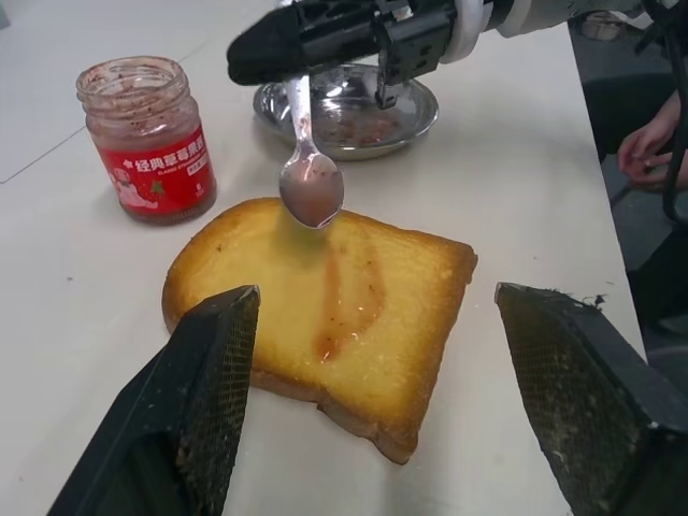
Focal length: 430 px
Prompt: Work out how far the steel dish at <361, 109> is from the spoon at <309, 177>. Use m. No need to be exact. Digits only.
Response: 0.19

Prompt: Quick one: the steel dish at <361, 109> nearer the lens than the spoon at <309, 177>?
Response: no

Prompt: In this picture, how far from the camera is pixel <169, 211> in m? No need to be exact. Digits only.
Response: 0.24

